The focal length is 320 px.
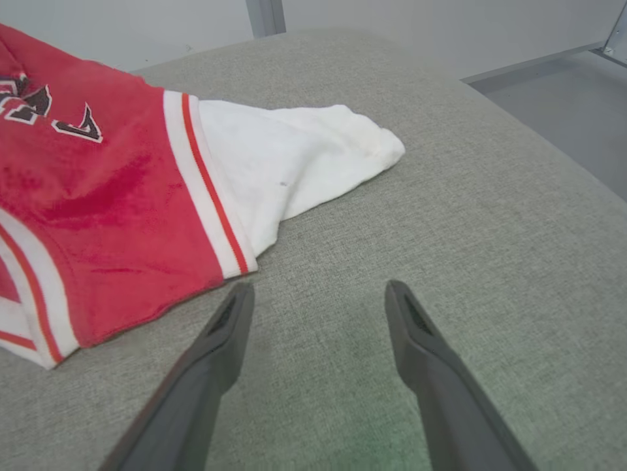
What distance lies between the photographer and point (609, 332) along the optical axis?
14.1cm

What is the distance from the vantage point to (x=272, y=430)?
12.8 cm

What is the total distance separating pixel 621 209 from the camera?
0.597ft

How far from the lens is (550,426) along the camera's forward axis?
12.3 centimetres

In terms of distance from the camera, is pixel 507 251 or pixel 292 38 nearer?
pixel 507 251

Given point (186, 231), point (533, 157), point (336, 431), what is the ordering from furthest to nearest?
point (533, 157), point (186, 231), point (336, 431)

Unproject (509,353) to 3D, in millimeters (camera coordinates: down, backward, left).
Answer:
(50, -136, -83)

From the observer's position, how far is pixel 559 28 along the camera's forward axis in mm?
838

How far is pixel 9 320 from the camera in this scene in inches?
5.56

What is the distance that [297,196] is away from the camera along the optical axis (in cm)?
17.8

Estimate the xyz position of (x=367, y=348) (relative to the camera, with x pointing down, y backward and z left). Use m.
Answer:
(0.050, -0.142, -0.023)

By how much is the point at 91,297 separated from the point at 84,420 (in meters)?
0.052

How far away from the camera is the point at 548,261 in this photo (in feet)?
0.528

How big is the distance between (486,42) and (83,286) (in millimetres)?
957

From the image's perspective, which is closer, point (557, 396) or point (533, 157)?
point (557, 396)

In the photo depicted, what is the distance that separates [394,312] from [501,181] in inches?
5.70

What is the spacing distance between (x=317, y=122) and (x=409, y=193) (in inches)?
2.75

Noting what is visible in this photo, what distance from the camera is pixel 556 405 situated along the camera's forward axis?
12.6 centimetres

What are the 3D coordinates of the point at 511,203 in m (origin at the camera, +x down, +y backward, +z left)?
(-0.018, -0.183, -0.112)

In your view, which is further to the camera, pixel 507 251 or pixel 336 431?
pixel 507 251

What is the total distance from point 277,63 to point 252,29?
0.260 metres

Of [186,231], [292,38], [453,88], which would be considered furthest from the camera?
[292,38]

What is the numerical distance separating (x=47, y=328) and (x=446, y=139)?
0.245 m
